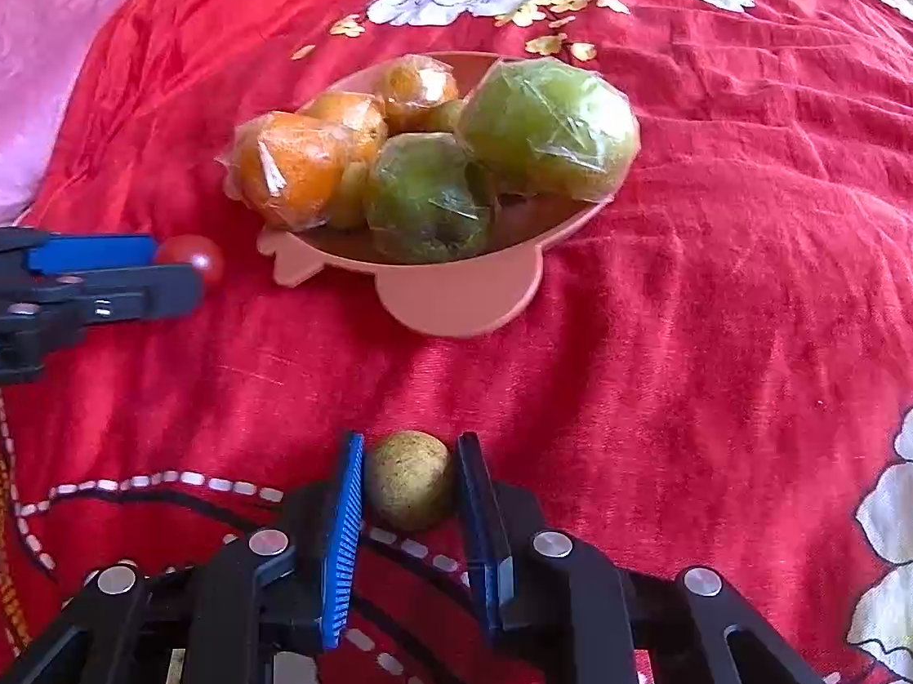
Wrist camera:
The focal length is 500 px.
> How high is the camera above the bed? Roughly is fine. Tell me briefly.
The lens's height over the bed is 0.12 metres.
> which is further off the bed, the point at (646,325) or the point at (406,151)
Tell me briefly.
Of the point at (646,325) and the point at (406,151), the point at (406,151) is higher.
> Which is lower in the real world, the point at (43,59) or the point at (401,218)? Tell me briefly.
The one that's lower is the point at (401,218).
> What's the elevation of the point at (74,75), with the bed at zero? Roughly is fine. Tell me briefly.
The point at (74,75) is 0.07 metres above the bed.
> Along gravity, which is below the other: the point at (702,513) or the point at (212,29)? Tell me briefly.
The one that's lower is the point at (702,513).
